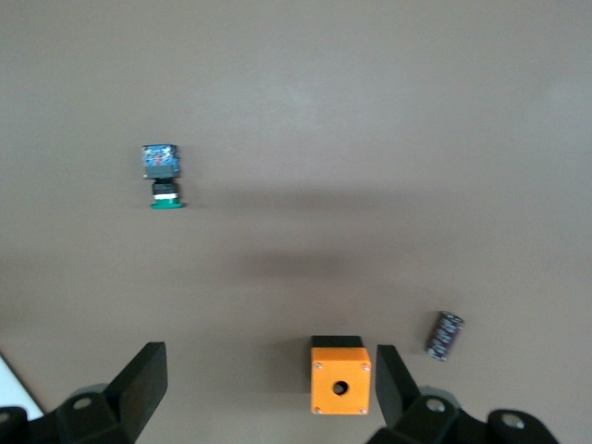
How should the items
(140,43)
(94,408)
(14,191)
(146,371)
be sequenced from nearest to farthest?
(94,408)
(146,371)
(140,43)
(14,191)

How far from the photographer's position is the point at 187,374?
1.711 ft

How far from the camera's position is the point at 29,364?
517mm

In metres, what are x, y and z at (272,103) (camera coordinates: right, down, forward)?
(-0.032, -0.149, 0.441)

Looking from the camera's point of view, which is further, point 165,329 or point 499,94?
point 165,329

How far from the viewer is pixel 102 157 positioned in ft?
1.494

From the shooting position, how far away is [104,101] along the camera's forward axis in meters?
0.441

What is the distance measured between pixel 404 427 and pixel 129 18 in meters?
0.497

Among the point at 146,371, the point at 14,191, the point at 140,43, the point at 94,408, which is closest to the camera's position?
the point at 94,408

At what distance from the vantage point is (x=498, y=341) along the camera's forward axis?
1.677 ft

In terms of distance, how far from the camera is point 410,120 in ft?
1.464

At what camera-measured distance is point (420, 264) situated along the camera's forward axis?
1.594 ft

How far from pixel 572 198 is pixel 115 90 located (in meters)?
0.602

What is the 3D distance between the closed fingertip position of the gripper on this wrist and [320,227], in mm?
318

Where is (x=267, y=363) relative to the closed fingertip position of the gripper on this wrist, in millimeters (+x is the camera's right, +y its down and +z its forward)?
(-34, 143, 354)

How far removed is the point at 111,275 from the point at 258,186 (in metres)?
0.239

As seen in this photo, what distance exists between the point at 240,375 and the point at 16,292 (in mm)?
333

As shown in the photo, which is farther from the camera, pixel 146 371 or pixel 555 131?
pixel 555 131

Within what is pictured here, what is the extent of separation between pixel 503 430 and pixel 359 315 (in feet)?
1.370

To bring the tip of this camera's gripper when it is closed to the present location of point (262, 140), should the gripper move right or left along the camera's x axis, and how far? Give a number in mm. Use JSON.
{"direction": "left", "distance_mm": 35}

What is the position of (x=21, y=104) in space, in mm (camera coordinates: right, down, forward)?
(-344, -148, 441)

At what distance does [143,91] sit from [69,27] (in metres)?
0.109

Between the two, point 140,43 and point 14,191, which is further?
point 14,191

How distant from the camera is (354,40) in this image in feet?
1.399

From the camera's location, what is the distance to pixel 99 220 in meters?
0.473

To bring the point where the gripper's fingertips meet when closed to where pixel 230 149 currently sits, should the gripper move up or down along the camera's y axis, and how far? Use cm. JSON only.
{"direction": "up", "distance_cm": 15.4}

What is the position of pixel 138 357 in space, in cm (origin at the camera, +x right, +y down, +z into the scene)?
(-6.1, 5.1, 13.6)
